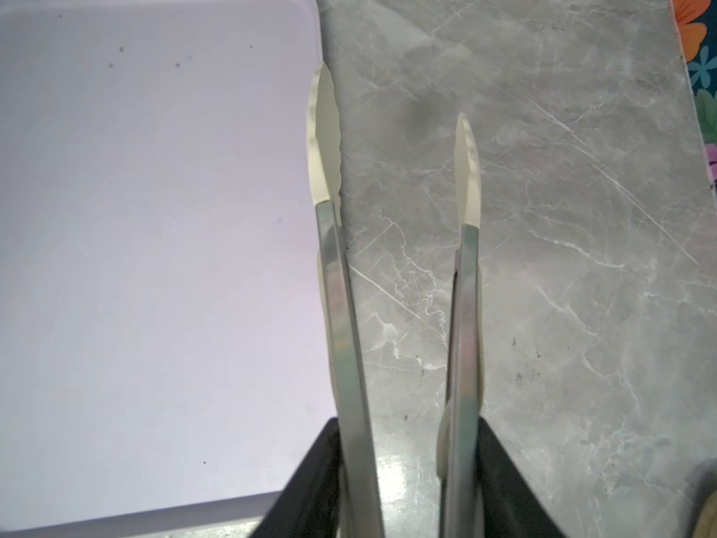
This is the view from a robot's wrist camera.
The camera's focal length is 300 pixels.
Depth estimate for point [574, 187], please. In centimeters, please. About 22.7 centimeters
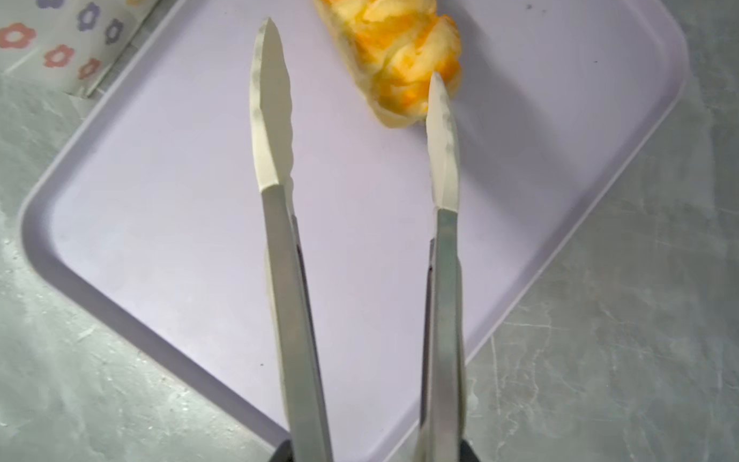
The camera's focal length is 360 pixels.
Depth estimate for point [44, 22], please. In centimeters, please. About 15.9 centimeters
